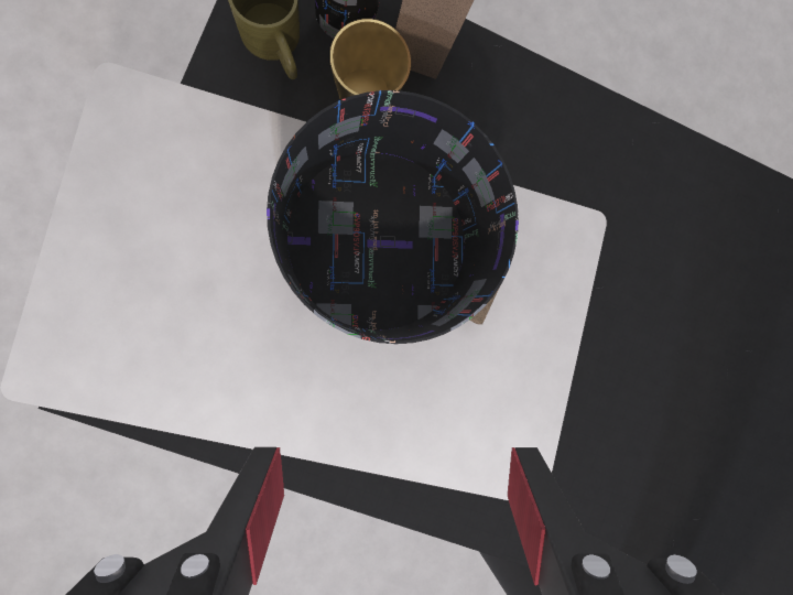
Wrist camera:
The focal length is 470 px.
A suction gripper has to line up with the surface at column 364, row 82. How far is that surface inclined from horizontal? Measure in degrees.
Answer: About 0°.
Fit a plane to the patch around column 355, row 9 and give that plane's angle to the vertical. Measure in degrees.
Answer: About 0°.
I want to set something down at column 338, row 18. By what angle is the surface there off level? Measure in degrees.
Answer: About 90°.
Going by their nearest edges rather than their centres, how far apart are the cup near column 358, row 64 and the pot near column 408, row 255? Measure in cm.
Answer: About 2.9 cm.
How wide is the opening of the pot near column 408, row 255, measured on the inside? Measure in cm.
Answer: About 22.1 cm.
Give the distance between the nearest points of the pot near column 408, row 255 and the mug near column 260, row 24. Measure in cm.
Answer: About 9.2 cm.
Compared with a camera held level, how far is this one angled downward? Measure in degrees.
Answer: About 81°.
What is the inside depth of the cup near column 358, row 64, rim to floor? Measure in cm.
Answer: About 7.7 cm.
